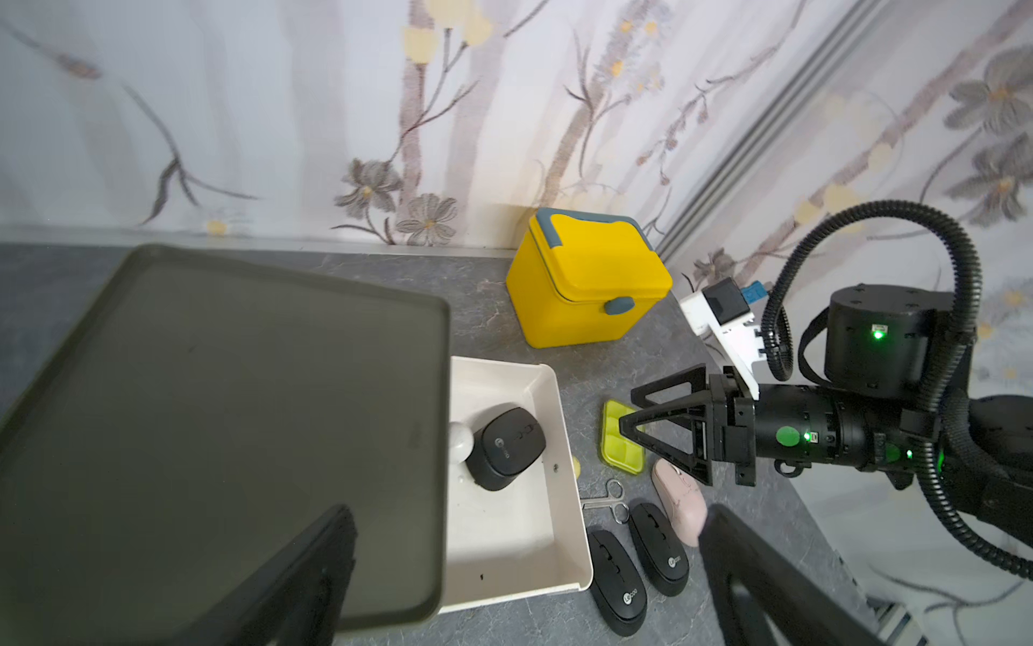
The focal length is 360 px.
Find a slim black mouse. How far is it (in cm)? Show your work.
Location: (618, 588)
Endpoints: (591, 593), (637, 570)
Apparent size = √((637 − 591)² + (593 − 570)²) = 51 px
Physical size ≈ 6.2 cm
Distance = focal length × physical size / apparent size = 360 × 6.2 / 51 = 43.8 cm
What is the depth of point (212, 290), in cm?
22.7
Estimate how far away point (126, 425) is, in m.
0.18
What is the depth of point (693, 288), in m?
0.89
